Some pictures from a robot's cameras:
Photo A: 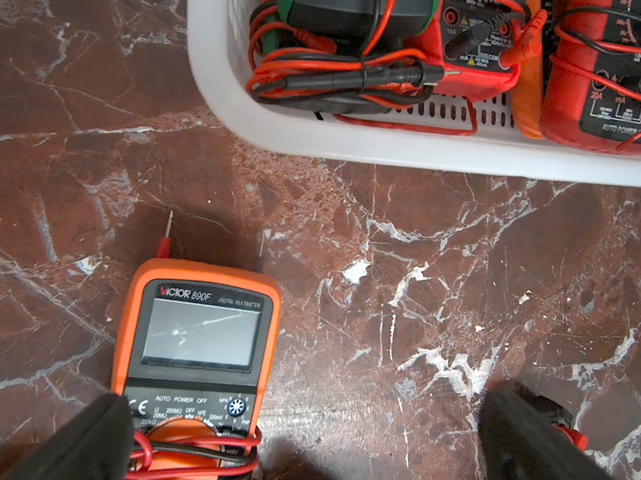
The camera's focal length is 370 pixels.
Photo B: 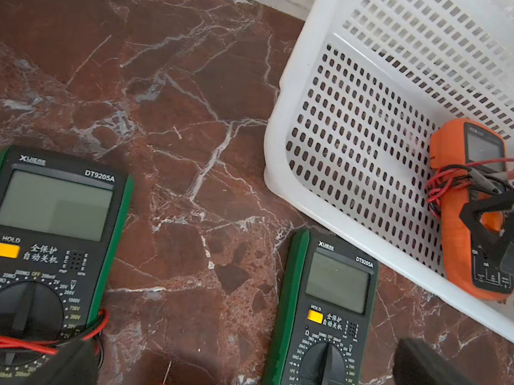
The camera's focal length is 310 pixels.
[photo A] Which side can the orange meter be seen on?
Left

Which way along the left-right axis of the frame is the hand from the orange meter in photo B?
Left

